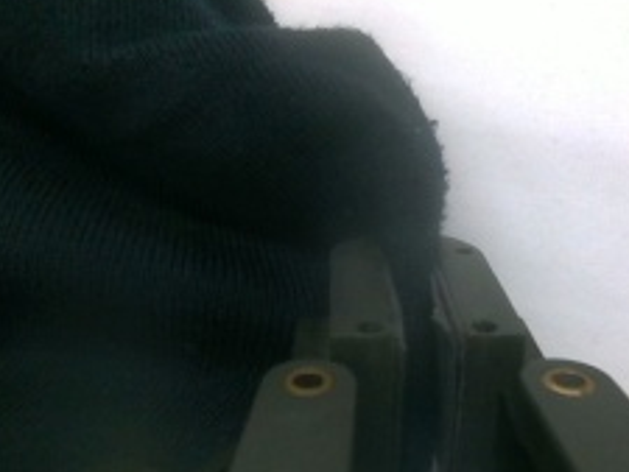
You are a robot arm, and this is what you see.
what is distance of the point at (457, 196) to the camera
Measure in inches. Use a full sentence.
The estimated depth of the point at (457, 196) from the camera is 5.6 inches.
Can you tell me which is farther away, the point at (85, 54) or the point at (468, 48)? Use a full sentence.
Checking the point at (85, 54) against the point at (468, 48), the farther from the camera turns out to be the point at (468, 48).
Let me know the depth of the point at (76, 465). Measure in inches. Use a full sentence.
From where the picture was taken, the point at (76, 465) is about 4.1 inches away.
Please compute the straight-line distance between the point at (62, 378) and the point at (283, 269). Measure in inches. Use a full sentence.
Taking depth into account, the point at (62, 378) and the point at (283, 269) are 1.9 inches apart.
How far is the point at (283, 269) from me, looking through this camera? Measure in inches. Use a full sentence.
The point at (283, 269) lies at roughly 5.0 inches from the camera.
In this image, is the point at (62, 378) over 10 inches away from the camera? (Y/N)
N.
